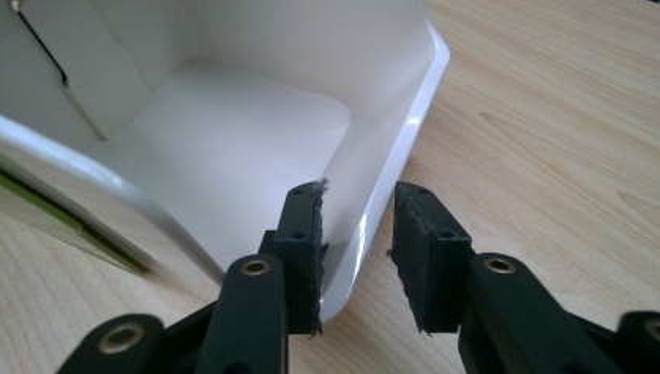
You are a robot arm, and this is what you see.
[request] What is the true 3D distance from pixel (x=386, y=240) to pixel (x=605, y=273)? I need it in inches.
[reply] 3.6 in
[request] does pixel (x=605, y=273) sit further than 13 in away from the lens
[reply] no
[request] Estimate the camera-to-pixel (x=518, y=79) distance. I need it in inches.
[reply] 8.2 in
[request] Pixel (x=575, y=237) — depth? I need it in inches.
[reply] 6.0 in
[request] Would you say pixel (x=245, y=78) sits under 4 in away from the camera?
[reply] no
